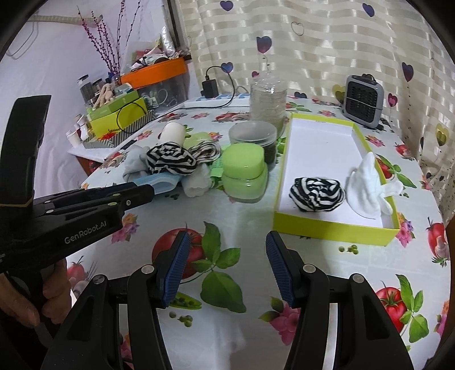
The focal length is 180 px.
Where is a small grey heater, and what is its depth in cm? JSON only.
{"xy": [363, 99], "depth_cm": 30.6}
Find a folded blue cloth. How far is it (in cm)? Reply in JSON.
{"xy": [165, 180], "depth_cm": 21.8}
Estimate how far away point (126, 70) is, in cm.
53.3
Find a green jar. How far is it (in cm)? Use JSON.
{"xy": [244, 176], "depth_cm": 19.0}
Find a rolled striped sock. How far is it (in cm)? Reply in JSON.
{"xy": [316, 195], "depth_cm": 18.2}
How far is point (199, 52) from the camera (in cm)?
54.2
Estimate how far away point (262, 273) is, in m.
0.155
